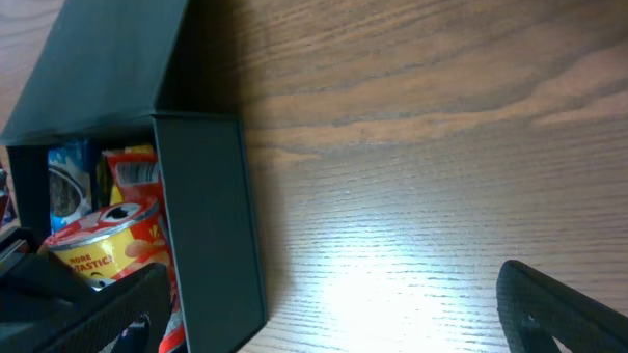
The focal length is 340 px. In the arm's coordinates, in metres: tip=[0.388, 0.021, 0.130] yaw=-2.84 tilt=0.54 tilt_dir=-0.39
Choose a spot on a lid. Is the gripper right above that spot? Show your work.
Lid: pixel (93, 86)
Spot straight below the gripper: (419, 199)
Error right in the picture ≈ -0.230 m
Error up in the picture ≈ 0.077 m
Picture right, in the arm's axes = (cos(yaw), sin(yaw)) = (cos(-2.84), sin(-2.84)) = (-0.955, -0.297)
Picture up, in the arm's axes = (-sin(yaw), cos(yaw)) = (0.297, -0.955)
Move = error right × picture right + error up × picture up = -0.230 × (-0.955, -0.297) + 0.077 × (0.297, -0.955) = (0.243, -0.005) m
New position = tip + move = (0.388, 0.021) + (0.243, -0.005) = (0.631, 0.016) m
Length of the move = √(0.243² + (-0.005)²) = 0.243 m
Lined up (within 0.02 m)? 0.243 ≥ 0.02, so no
